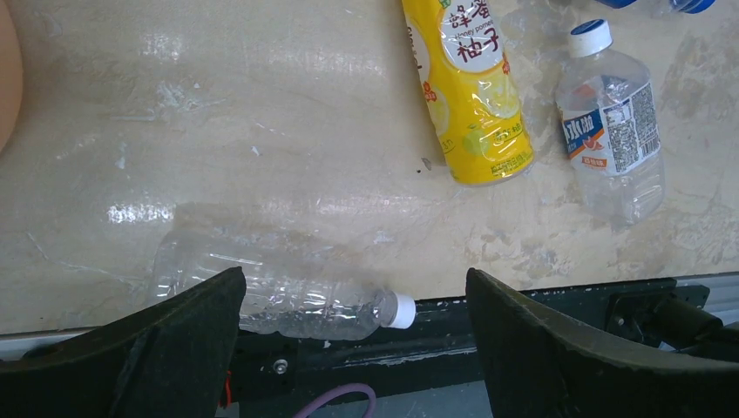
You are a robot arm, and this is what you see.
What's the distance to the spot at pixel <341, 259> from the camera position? 33.8 centimetres
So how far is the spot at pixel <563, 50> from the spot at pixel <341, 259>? 28.3 centimetres
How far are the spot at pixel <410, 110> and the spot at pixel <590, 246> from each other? 29.5 centimetres
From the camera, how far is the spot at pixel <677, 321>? 48.0 centimetres
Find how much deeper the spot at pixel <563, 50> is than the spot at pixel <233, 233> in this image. 4.8 centimetres
